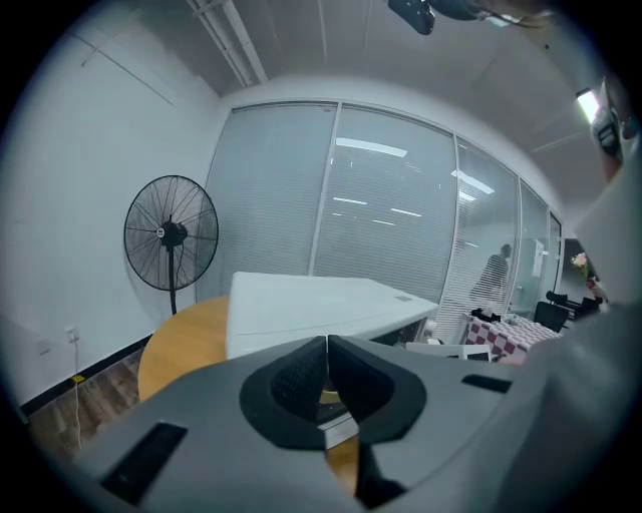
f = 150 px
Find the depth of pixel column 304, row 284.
32 cm
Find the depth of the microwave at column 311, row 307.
21 cm
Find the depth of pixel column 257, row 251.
109 cm
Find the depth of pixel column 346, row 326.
17 cm
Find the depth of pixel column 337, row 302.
25 cm
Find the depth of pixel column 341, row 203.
101 cm
